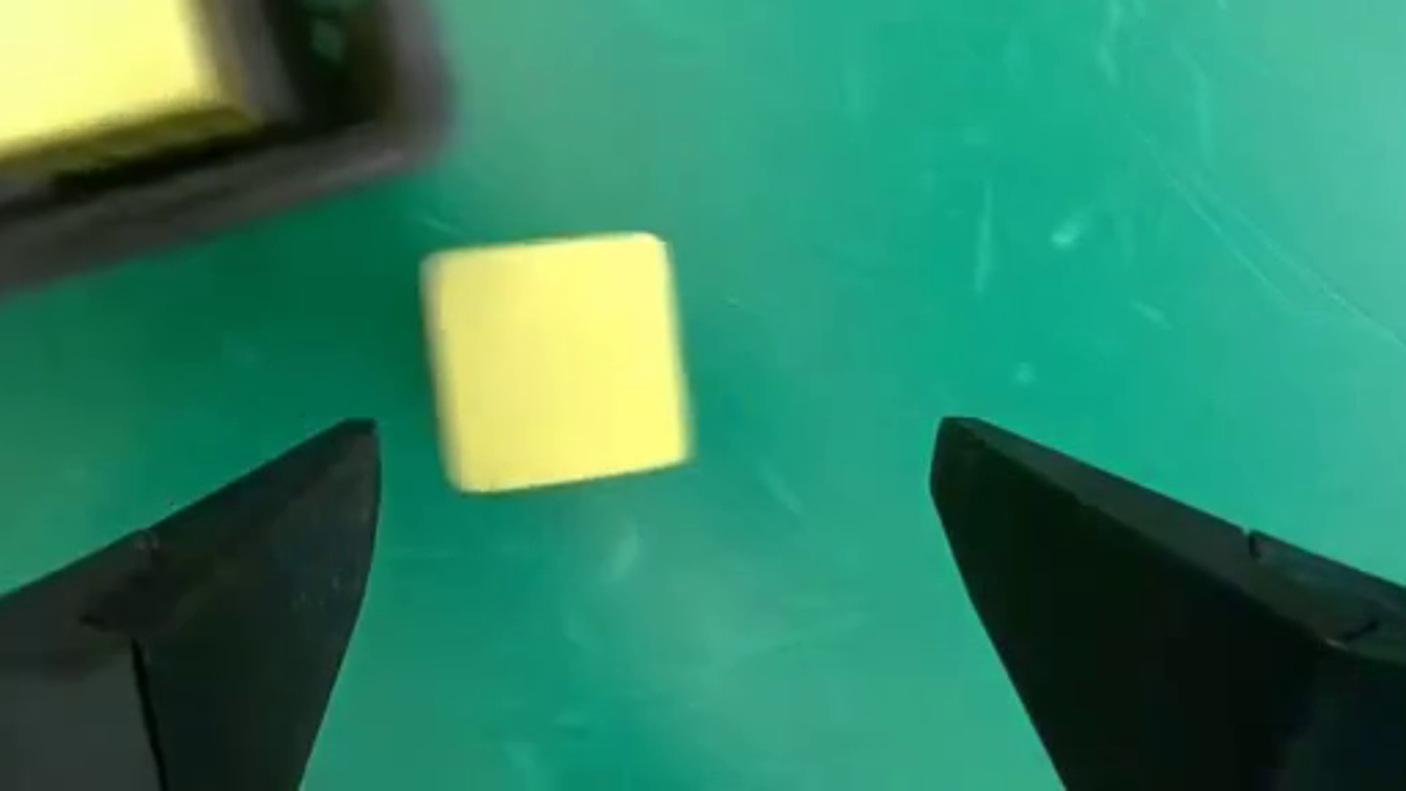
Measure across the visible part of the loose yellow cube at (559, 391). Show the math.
Real size ≈ 2.5 cm
Opposite edges: (541, 240), (571, 482)
Size in the image = √((571 − 541)² + (482 − 240)²) = 244 px
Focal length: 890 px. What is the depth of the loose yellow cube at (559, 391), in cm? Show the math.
Depth = focal length × real size ÷ size in the image = 890 × 2.5 ÷ 244 = 9.1 cm
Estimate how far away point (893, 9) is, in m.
0.135
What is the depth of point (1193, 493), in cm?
14.9
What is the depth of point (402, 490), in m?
0.127
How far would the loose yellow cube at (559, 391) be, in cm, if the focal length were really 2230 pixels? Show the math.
Depth = focal length × real size ÷ size in the image = 2230 × 2.5 ÷ 244 = 22.8 cm
